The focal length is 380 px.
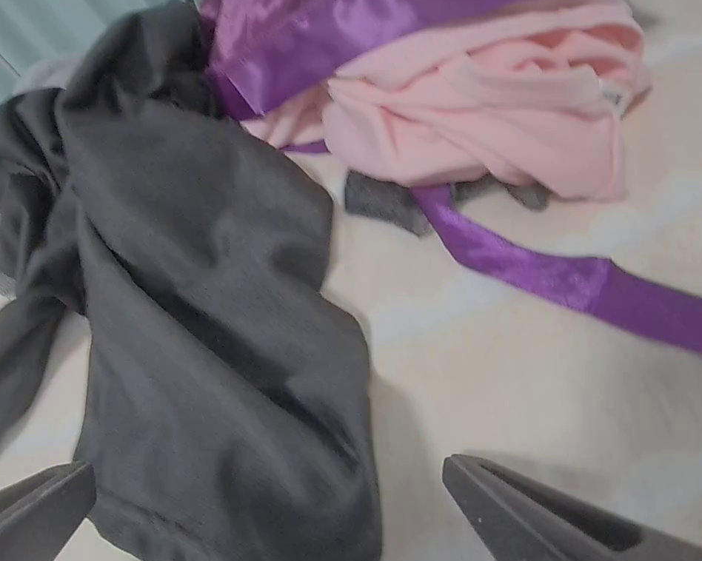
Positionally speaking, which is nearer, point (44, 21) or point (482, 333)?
point (482, 333)

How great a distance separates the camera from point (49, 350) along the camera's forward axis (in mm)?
183

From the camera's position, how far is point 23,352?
163 millimetres

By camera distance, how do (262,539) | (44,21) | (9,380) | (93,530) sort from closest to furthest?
(262,539) < (93,530) < (9,380) < (44,21)

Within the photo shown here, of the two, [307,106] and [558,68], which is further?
[307,106]

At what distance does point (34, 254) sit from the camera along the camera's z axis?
0.181 metres

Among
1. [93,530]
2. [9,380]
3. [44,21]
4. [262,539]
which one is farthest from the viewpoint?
[44,21]

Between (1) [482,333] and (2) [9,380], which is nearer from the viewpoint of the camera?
(1) [482,333]

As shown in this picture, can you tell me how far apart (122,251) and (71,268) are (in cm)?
7.4

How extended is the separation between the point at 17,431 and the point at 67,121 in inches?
7.13

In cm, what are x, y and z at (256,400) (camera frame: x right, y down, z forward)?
(-2.7, 3.6, 11.0)

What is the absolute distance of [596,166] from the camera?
4.97 inches

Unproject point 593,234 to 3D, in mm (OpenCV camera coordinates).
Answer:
(83, -15, 123)

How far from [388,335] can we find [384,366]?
0.037ft

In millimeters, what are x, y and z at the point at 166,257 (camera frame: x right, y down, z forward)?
(-73, -9, 140)

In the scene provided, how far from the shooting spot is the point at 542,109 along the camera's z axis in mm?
126

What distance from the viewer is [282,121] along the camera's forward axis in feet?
0.675

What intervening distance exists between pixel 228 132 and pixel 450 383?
148 millimetres

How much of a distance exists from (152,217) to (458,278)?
123 millimetres

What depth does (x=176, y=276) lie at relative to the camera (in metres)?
0.140

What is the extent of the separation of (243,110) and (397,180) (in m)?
0.112

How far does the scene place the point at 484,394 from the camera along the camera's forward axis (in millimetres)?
110

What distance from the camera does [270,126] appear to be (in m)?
0.209
